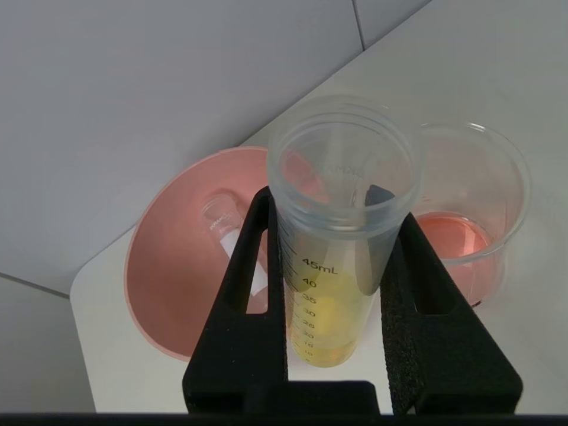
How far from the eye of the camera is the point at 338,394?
0.06 meters

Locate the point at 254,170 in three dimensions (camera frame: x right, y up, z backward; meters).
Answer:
(-0.023, 0.032, -0.294)

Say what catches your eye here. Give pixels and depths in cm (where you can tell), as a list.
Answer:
- empty clear tube (225,227)
- pink bowl (167,278): 29.2 cm
- graduated tube (326,296): 10.9 cm

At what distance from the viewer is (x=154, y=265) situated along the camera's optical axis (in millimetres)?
287

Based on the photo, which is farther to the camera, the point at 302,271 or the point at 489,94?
the point at 489,94

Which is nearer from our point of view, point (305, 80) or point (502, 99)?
point (502, 99)

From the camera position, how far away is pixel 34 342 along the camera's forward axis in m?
0.43

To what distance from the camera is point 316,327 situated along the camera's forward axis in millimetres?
125

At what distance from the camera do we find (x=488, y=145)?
296 mm

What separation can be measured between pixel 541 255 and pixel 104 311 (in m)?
0.36

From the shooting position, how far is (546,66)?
0.31m

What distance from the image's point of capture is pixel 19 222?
1.041ft

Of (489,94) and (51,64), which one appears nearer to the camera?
(51,64)

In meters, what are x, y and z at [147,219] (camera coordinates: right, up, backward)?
(-0.101, -0.005, -0.286)

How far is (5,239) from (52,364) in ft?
0.76

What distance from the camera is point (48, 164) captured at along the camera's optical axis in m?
0.30

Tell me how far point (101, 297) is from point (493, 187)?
35.4cm

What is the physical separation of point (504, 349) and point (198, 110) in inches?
11.61
